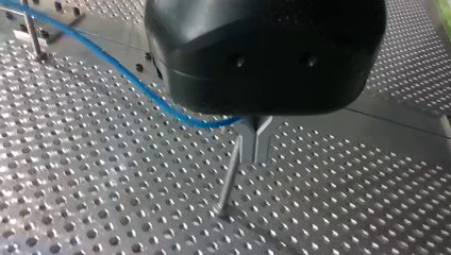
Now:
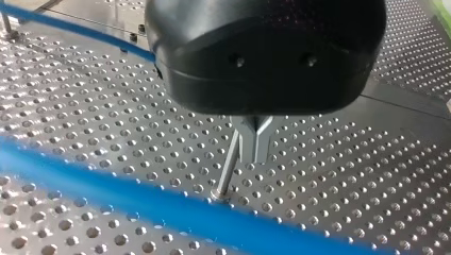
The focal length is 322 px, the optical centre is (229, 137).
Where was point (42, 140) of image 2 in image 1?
[69, 158]
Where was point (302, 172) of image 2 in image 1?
[296, 188]
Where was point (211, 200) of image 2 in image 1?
[213, 214]
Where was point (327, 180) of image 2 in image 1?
[318, 196]
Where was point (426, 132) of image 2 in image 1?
[416, 149]
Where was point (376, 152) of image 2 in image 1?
[366, 169]
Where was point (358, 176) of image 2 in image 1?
[348, 193]
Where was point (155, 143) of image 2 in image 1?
[166, 160]
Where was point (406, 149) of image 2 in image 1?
[397, 166]
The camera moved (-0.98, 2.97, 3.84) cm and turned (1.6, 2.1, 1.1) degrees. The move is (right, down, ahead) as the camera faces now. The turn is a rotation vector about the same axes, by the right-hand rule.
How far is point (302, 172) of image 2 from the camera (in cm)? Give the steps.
Same point in image 1: (296, 188)
Lens distortion: small
With the camera's turn undone = (296, 188) rotated by (-1.6, -2.1, -1.1) degrees = (285, 196)
Disparity in y = 196 − 172 = 24 px
Pixels from centre = 196 − 137 = 59 px
Depth = (focal length × move down − pixels from centre × move ahead) ÷ disparity = (322 × 2.97 − 59 × 3.84) ÷ 24 = (956.34 − 226.56) ÷ 24 = 729.78 ÷ 24 = 30.4 cm
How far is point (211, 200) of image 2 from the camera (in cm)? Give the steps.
Same point in image 1: (213, 214)
Lens distortion: small
With the camera's turn undone = (213, 214) rotated by (-1.6, -2.1, -1.1) degrees = (203, 224)
Disparity in y = 224 − 200 = 24 px
Pixels from centre = 224 − 137 = 87 px
Depth = (focal length × move down − pixels from centre × move ahead) ÷ disparity = (322 × 2.97 − 87 × 3.84) ÷ 24 = (956.34 − 334.08) ÷ 24 = 622.26 ÷ 24 = 25.9 cm
